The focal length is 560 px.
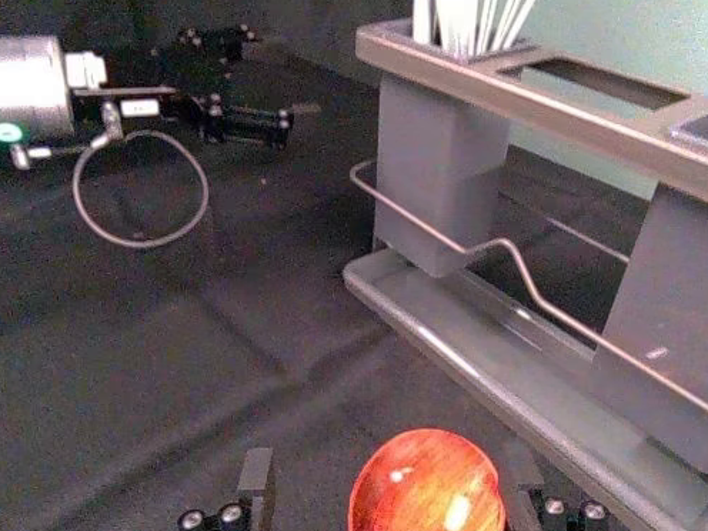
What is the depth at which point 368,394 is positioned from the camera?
30.5 cm

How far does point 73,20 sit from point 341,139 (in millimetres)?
389

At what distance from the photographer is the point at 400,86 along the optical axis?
0.276 m

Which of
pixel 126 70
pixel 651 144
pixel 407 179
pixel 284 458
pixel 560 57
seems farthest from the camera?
pixel 126 70

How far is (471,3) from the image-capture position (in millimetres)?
256

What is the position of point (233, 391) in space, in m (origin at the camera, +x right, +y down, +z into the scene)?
(-0.066, 0.069, 0.306)

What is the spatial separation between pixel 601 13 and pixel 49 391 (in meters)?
0.753

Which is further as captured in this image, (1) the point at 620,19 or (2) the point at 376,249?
(1) the point at 620,19

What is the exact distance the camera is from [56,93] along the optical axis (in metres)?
0.318

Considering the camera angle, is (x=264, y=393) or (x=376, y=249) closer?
(x=264, y=393)

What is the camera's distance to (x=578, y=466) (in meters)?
0.258

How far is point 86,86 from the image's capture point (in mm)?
330

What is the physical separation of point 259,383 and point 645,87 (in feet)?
0.771

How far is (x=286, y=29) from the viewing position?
834mm

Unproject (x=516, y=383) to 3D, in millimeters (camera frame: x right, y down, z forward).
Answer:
(87, 63, 302)

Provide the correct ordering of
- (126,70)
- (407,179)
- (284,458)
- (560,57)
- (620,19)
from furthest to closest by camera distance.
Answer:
1. (620,19)
2. (126,70)
3. (407,179)
4. (284,458)
5. (560,57)

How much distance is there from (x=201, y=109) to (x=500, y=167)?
0.183 m

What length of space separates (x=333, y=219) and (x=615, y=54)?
1.709 feet

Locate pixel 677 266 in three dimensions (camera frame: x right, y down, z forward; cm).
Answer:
(11.4, 0.0, 19.7)

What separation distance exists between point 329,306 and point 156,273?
12.3 cm

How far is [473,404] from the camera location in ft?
0.982

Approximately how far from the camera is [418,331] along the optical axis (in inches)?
12.46

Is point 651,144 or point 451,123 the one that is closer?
point 651,144
